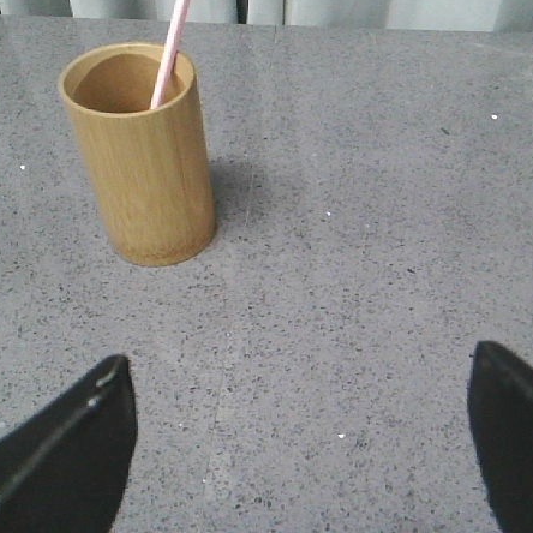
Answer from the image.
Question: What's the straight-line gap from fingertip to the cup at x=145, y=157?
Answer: About 25.3 cm straight-line.

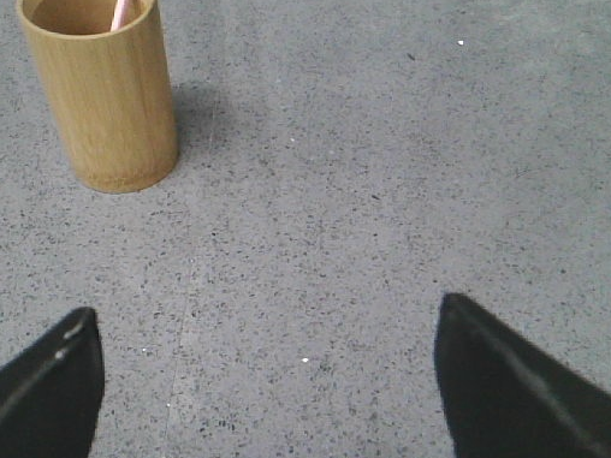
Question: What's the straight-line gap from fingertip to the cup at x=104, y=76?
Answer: About 25.2 cm straight-line.

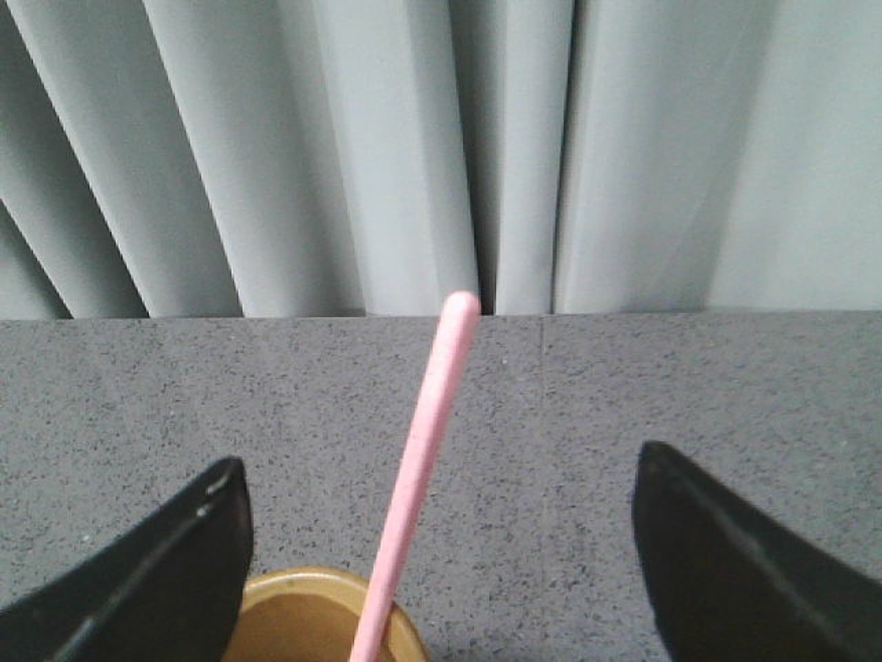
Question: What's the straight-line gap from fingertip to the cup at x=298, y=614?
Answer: About 11.5 cm straight-line.

